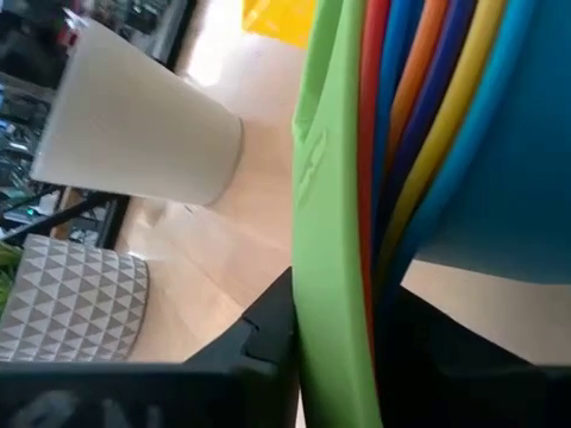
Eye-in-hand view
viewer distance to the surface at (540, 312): 12 cm.
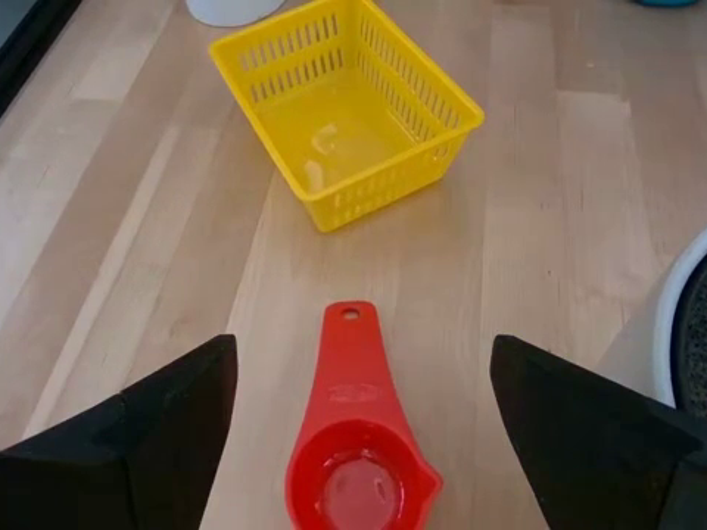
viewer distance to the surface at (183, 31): 41 cm.
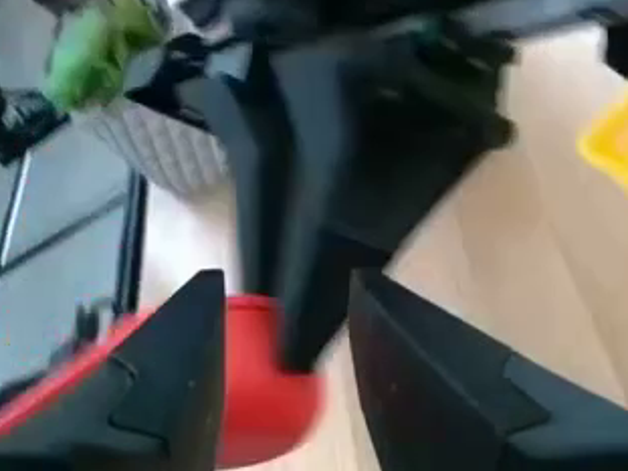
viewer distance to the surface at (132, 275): 58 cm.
